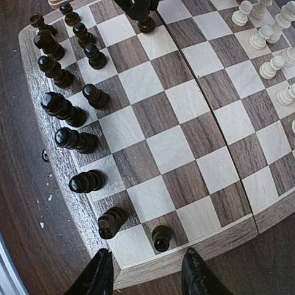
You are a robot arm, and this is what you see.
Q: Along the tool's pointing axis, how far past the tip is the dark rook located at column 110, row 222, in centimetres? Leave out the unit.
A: 3.6
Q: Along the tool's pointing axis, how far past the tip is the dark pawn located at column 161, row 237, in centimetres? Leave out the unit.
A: 3.7
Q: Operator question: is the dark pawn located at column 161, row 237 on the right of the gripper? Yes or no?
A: Yes
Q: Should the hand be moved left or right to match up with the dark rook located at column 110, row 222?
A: left
